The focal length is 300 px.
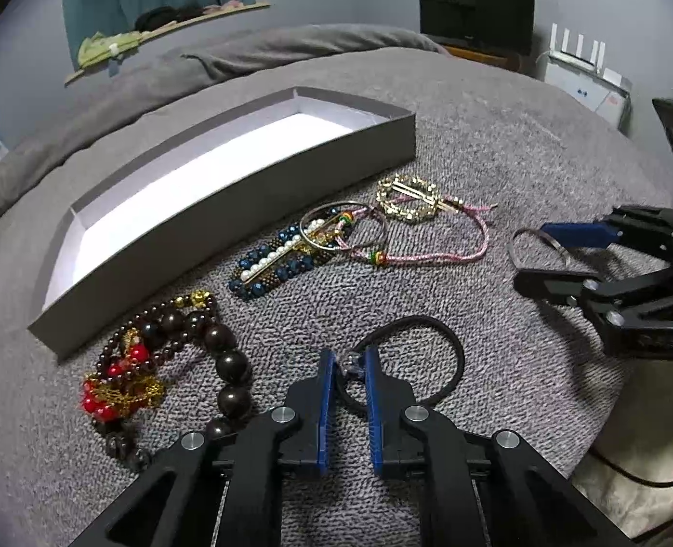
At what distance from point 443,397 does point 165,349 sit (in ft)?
0.423

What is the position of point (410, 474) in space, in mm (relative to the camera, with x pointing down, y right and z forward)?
(52, 19, 62)

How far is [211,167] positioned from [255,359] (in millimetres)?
208

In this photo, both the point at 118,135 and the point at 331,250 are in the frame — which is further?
the point at 118,135

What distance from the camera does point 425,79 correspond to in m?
0.407

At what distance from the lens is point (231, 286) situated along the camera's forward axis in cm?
14.2

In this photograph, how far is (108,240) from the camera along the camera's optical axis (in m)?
0.207

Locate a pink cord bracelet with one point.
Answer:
(428, 255)

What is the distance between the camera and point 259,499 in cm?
4.8

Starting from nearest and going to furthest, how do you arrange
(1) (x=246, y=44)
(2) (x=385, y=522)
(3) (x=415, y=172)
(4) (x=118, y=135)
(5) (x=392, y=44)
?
(2) (x=385, y=522), (3) (x=415, y=172), (4) (x=118, y=135), (1) (x=246, y=44), (5) (x=392, y=44)

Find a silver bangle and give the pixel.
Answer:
(519, 246)

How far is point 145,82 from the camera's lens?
1.782 feet

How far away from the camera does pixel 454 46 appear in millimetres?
1145

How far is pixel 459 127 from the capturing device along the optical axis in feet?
0.812

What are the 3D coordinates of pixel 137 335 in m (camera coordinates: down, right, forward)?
(0.029, -0.097, 0.118)

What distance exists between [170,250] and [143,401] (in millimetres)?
77

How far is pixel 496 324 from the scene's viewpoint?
0.438 ft

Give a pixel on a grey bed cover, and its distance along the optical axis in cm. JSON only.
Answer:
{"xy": [447, 169], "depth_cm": 19.4}

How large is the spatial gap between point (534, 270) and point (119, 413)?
0.218m

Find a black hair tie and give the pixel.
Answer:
(441,346)

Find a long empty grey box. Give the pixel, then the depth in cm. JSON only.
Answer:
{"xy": [236, 197], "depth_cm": 14.6}

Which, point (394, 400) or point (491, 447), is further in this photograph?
point (394, 400)
